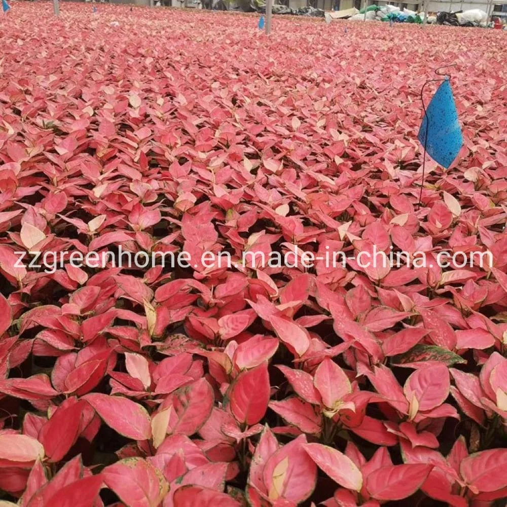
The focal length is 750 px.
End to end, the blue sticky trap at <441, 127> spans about 0.20 m.
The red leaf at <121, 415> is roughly 0.05 m across.
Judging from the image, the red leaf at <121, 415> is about 0.13 m long.
